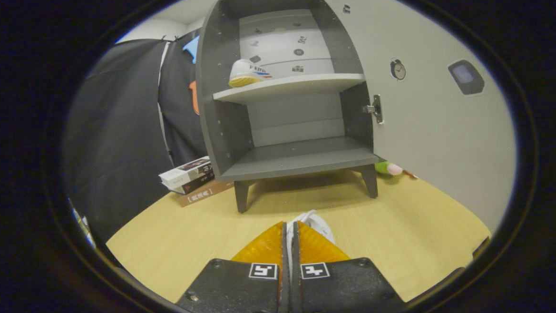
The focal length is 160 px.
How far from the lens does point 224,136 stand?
1.143ft

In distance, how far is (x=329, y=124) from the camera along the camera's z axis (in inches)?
19.89

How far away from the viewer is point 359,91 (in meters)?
0.31

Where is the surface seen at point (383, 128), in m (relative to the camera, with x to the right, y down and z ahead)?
(0.182, -0.060, 0.224)

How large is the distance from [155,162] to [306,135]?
0.97 metres

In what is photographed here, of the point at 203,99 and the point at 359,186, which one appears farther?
the point at 359,186

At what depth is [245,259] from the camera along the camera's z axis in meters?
0.08

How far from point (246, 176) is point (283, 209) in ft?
0.47

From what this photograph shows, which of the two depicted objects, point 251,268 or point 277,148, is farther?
point 277,148

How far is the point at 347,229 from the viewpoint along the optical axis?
23.5 centimetres

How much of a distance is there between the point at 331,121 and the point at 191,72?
940 mm

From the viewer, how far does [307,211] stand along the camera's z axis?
0.32 m

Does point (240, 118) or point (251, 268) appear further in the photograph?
point (240, 118)

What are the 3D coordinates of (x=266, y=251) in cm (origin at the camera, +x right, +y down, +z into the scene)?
(-0.9, 7.6, 9.1)

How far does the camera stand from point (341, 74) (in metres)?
0.26

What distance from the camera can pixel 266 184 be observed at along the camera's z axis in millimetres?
506

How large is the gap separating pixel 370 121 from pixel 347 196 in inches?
8.27
